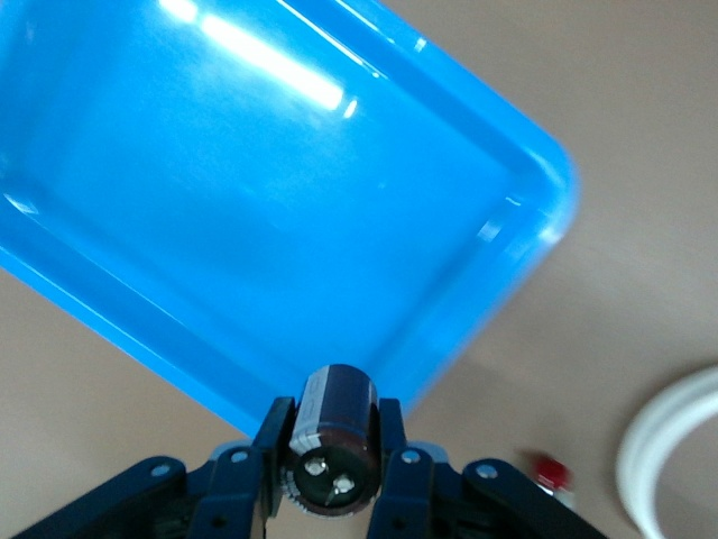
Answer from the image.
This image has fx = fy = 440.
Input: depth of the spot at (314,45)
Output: Roughly 10.2 inches from the viewpoint.
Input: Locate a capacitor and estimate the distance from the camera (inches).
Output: (333,432), 4.8 inches
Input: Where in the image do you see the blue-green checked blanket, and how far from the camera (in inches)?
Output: The camera can't see the blue-green checked blanket from here.
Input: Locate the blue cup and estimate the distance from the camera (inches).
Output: This photo doesn't show any blue cup.
